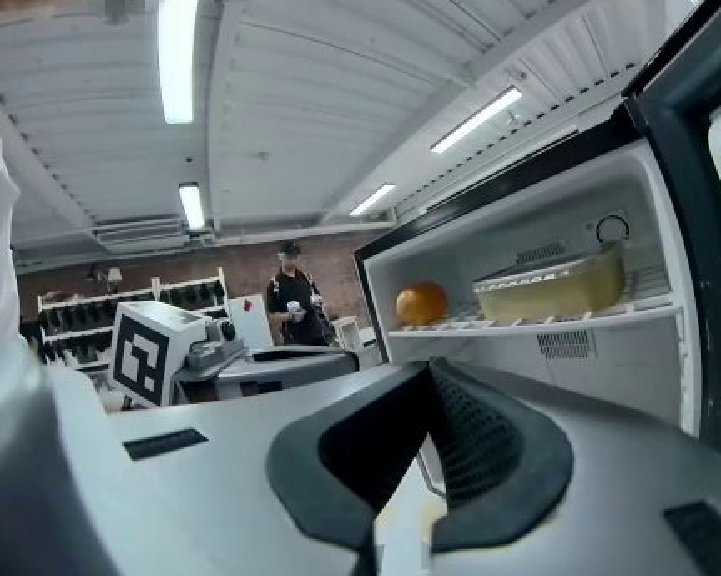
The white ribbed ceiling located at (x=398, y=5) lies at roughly 100.5 centimeters from the camera.
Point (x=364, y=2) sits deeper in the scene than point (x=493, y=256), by 58.3 centimeters.
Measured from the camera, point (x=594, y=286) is 14.7 centimeters away.
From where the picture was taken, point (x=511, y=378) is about 8.3 centimeters away.
